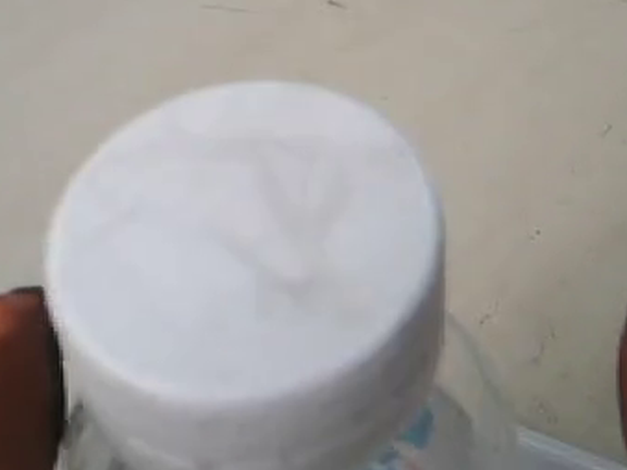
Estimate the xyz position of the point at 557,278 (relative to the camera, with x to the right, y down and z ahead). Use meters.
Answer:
(0.095, 0.017, 0.360)

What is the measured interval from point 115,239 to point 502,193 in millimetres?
315

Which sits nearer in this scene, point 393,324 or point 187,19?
point 393,324

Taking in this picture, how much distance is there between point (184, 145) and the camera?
0.096 metres

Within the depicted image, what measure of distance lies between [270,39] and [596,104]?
0.537 feet

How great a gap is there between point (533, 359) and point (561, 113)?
0.429ft

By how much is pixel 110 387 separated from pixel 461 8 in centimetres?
41.7

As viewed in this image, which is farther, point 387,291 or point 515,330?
point 515,330

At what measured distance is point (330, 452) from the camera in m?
0.090

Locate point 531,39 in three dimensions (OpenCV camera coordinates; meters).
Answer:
(0.110, -0.098, 0.449)

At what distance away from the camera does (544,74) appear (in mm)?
432

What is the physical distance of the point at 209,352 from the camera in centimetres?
8.2

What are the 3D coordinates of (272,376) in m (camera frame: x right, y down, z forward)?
(-0.003, 0.012, 0.081)

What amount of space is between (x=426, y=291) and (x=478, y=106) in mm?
347

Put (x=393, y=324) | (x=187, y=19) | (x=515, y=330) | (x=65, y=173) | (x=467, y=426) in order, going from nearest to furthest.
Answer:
(x=393, y=324), (x=467, y=426), (x=515, y=330), (x=65, y=173), (x=187, y=19)

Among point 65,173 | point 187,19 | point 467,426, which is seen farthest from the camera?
point 187,19

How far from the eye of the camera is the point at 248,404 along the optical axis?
81mm

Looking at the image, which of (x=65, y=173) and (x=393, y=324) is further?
(x=65, y=173)

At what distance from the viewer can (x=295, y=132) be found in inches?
3.83

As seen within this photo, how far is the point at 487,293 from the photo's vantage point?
0.358 metres

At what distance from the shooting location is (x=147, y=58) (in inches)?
17.86

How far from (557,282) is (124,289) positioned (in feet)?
0.970

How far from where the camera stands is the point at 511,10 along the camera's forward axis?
1.522 feet
